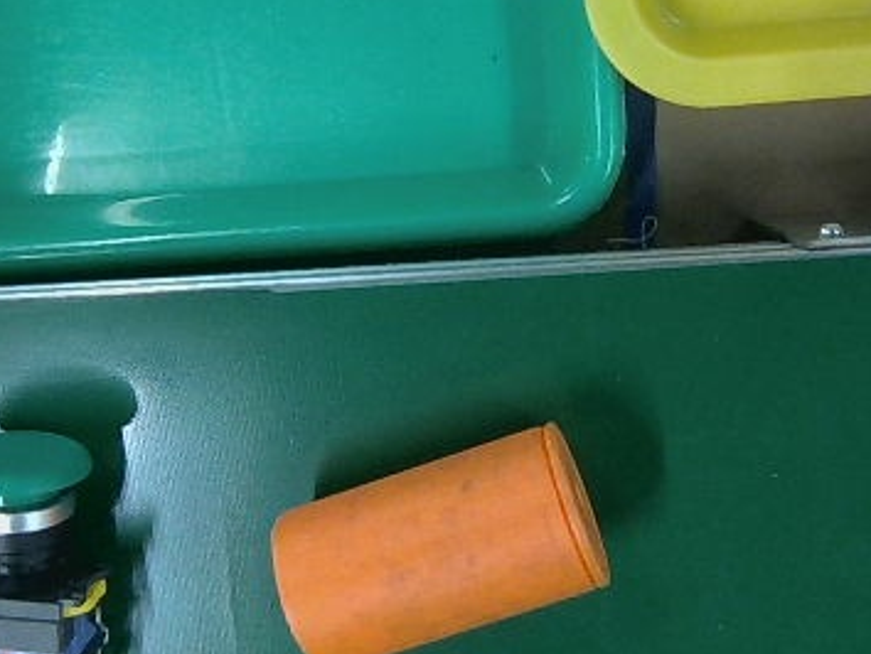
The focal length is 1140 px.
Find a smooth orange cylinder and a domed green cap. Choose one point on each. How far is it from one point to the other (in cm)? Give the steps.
Smooth orange cylinder: at (468, 539), depth ≈ 29.1 cm
Domed green cap: at (8, 470), depth ≈ 31.3 cm
Offset in the image plane ≈ 12.7 cm
Depth offset = 31.3 − 29.1 = 2.2 cm
Total distance = √(offset in the image plane² + depth offset²) = √(12.7² + 2.2²) = 12.9 cm
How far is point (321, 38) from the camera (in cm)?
36.3
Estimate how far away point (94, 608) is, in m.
0.324
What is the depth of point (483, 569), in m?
0.291
